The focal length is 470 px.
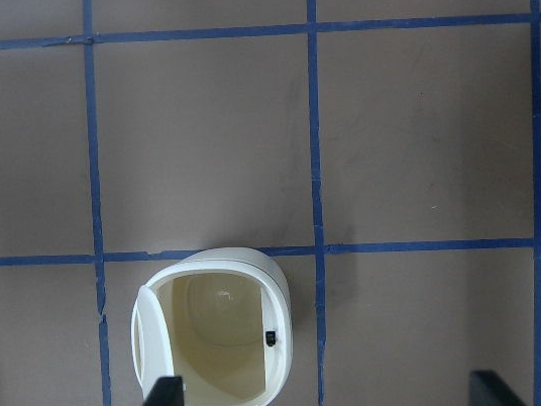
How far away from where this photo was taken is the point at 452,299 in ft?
1.611

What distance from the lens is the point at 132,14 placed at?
1.639ft

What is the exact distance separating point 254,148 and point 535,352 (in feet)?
1.228

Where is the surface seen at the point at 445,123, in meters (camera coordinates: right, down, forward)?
(0.183, -0.083, 0.481)

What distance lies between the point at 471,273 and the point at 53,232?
0.455 meters

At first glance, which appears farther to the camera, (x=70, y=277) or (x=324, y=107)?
(x=70, y=277)

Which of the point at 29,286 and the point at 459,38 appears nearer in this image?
the point at 459,38

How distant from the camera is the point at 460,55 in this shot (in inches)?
18.73

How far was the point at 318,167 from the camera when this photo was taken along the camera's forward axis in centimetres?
49.4

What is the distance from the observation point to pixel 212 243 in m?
0.508

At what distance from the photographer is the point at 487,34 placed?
1.551 ft

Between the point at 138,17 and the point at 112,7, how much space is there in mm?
30

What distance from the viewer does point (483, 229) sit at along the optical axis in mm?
484

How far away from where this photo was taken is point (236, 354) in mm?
491

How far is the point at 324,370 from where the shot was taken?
0.506m

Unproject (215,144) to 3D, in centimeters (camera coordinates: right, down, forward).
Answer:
(-5.8, -6.2, 50.1)

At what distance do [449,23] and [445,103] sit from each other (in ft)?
0.267

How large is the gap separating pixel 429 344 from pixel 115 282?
35.0cm

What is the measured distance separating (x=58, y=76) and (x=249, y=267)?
309 millimetres

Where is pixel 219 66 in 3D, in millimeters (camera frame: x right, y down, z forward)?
(-53, -144, 496)
